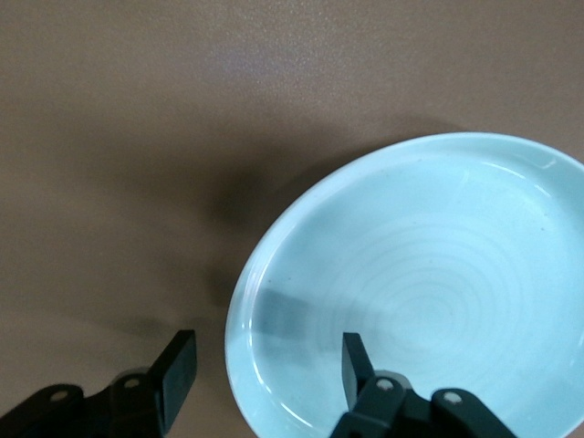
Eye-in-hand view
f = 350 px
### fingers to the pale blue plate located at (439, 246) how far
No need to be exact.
Looks like 9 centimeters.

